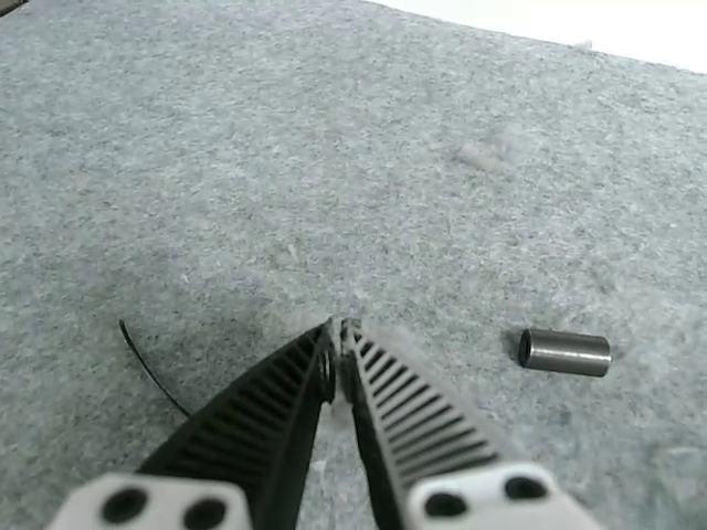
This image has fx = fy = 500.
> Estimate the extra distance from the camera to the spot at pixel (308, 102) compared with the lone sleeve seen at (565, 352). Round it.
Around 0.13 metres, I think.
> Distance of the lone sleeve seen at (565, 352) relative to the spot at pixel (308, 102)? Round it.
About 0.24 metres apart.
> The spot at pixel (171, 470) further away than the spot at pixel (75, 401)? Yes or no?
No.
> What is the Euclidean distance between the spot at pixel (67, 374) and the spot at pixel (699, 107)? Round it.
Straight line: 0.42 metres.
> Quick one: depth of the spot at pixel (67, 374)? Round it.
Approximately 0.22 metres.
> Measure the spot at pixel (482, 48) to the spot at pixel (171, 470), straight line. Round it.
My estimate is 0.39 metres.
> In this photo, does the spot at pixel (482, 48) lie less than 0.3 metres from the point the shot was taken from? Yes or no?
No.
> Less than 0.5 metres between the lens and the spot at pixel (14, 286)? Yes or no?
Yes.
